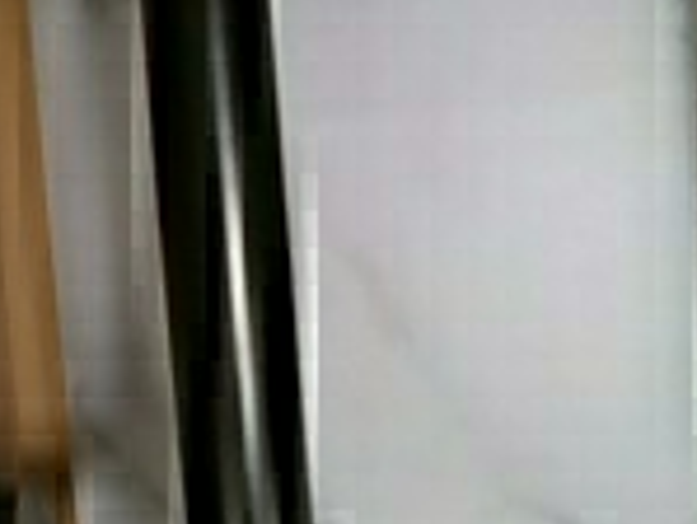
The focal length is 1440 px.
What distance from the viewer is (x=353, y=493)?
1.076 ft

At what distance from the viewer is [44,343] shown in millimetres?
310

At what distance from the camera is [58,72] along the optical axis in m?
0.313

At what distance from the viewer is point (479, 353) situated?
326 mm

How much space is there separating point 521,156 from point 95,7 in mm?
98

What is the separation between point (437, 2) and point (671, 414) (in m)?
0.103

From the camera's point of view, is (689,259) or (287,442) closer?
(287,442)

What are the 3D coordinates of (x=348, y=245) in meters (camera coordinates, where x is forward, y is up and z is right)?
(0.321, 0.004, 0.000)

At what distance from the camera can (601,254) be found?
324 mm

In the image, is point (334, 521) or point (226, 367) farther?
point (334, 521)

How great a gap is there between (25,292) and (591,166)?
0.125m

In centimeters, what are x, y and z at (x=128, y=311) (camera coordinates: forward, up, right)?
(32.0, -1.1, -4.9)

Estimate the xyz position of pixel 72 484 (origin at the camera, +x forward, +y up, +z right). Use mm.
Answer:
(321, -50, -62)

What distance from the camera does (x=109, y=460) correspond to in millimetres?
322

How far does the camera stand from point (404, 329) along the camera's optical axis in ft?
1.063

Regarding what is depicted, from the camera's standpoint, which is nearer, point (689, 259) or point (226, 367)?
point (226, 367)

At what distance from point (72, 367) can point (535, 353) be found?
0.334 feet

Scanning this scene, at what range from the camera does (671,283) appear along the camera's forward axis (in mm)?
325

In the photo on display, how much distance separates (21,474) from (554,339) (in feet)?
0.397

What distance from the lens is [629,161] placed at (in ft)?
1.055

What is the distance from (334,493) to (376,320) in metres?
0.040
